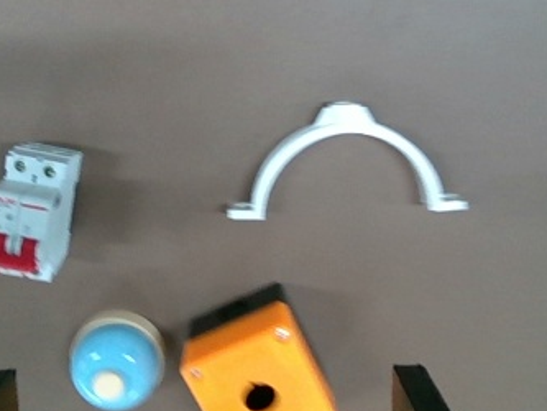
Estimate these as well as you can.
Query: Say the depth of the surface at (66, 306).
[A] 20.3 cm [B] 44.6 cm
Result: [B] 44.6 cm
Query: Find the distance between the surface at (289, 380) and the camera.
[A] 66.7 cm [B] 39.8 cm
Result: [B] 39.8 cm
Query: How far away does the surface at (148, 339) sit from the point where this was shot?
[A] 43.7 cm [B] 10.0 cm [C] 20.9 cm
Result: [A] 43.7 cm
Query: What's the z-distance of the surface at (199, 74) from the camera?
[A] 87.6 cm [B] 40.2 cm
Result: [B] 40.2 cm
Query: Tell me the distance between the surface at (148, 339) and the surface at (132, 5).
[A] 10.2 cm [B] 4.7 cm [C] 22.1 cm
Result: [C] 22.1 cm
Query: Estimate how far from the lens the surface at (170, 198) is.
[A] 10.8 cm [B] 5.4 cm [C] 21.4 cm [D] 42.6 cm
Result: [D] 42.6 cm
